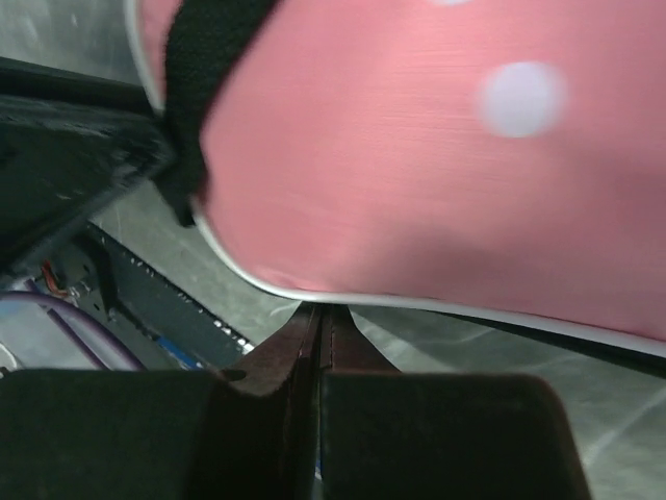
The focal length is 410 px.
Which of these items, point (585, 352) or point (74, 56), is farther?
point (74, 56)

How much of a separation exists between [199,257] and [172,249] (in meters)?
0.02

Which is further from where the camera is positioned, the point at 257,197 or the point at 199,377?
the point at 257,197

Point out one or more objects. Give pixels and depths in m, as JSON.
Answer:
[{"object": "cover", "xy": [416, 156], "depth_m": 0.103}]

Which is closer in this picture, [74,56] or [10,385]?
[10,385]

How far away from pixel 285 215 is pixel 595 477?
0.431ft

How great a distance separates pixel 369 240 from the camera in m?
0.12

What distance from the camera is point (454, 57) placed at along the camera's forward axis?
0.09 m

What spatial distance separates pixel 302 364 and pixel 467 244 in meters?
0.05

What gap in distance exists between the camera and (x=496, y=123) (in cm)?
9.1

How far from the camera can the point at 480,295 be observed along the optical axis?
11.0cm

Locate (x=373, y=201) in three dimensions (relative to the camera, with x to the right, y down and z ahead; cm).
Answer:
(0.9, -1.3, 11.3)

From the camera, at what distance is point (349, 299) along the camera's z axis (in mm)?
125

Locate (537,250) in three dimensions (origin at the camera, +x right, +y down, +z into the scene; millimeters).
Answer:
(47, 1, 98)

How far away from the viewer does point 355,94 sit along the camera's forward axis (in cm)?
10.3

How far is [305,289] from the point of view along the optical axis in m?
0.13

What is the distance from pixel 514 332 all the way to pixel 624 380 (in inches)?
1.17

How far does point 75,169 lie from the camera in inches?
3.89
